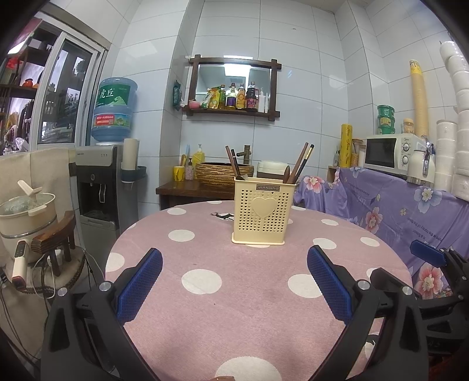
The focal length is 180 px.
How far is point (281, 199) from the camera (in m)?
0.401
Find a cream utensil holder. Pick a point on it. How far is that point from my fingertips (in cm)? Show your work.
Where the fingertips would meet: at (234, 243), depth: about 13.1 cm
Cream utensil holder: at (263, 204), depth: about 40.4 cm
Ahead = object depth - fingertip depth = 40.4 - 13.1 = 27.3 cm
Right of the fingertips: about 6.3 cm
Down from the fingertips: about -1.7 cm
Straight-line distance = sqrt(ahead^2 + right^2 + down^2) = sqrt(27.3^2 + 6.3^2 + (-1.7)^2) = 28.1 cm
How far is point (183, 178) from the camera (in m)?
1.305
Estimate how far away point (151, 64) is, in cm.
86.6
